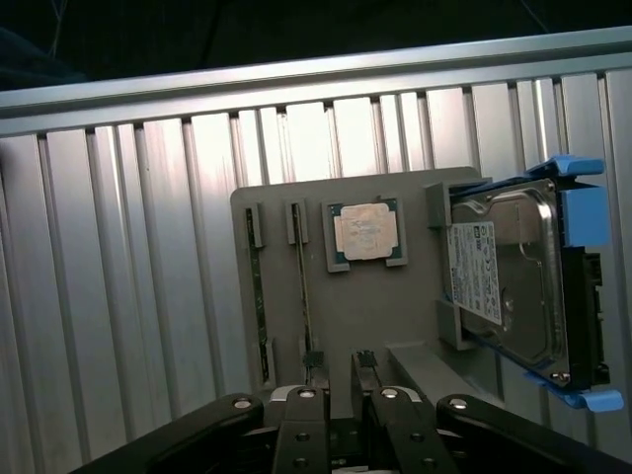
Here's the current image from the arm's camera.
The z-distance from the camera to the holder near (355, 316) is 322 mm.
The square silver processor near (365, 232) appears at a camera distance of 308 mm.
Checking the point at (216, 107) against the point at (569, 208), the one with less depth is the point at (569, 208).
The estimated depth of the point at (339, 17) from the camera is 1102 mm.
